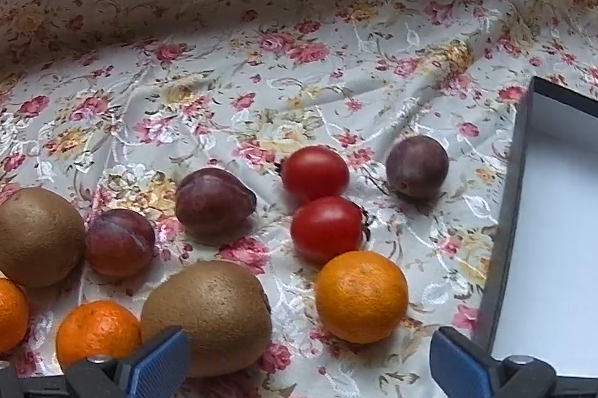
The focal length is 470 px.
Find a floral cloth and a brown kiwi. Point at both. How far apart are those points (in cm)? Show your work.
Floral cloth: pixel (105, 11), depth ≈ 32.9 cm
Brown kiwi: pixel (217, 301), depth ≈ 18.1 cm
Offset in the image plane ≈ 24.2 cm
Depth offset = 32.9 - 18.1 = 14.8 cm
Straight-line distance = √(offset in the image plane² + depth offset²) = √(24.2² + 14.8²) = 28.4 cm
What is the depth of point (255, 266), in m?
0.234
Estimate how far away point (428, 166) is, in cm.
24.2
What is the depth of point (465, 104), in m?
0.308
